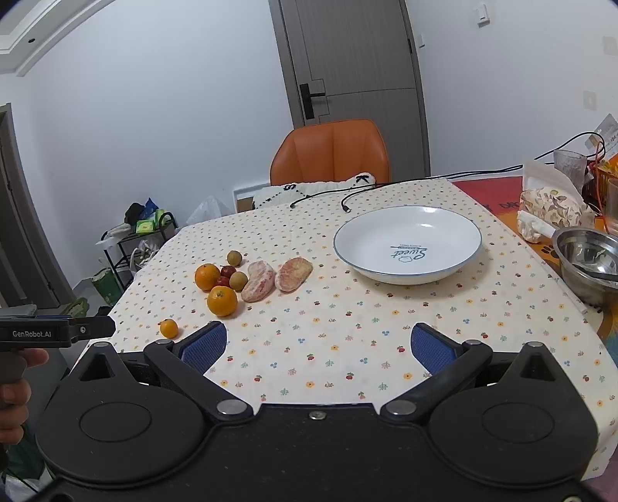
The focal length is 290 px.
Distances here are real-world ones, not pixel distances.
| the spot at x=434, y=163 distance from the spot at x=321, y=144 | 41 in |
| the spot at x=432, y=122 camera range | 64 in |
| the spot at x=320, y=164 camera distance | 43 in |
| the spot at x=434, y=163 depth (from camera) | 69 in |
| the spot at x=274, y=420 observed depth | 2 in |
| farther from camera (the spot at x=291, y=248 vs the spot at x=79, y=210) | the spot at x=79, y=210 |
